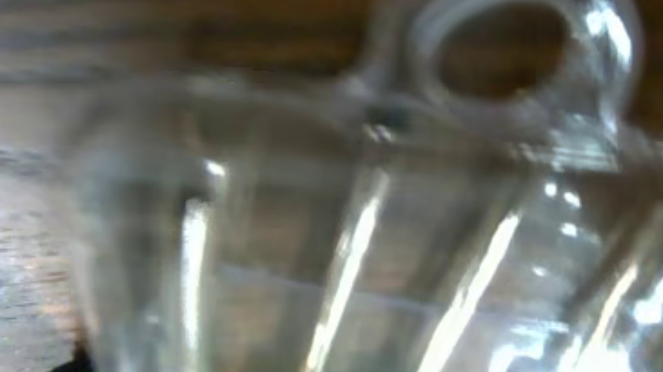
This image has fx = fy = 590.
Question: What distance separates pixel (482, 227) from the camera?
Answer: Around 7.0 centimetres

Question: Depth of pixel (60, 42) from the viewer?
Answer: Around 6.8 centimetres

Question: What's the depth of pixel (660, 33) in this frame?
Answer: Around 5.8 centimetres

Question: Could you tell me how far apart pixel (429, 360) and pixel (286, 89) really are?
Answer: Around 4.2 centimetres

Question: How far is pixel (182, 289) from me, looking through this camera?
Answer: Around 7.9 centimetres

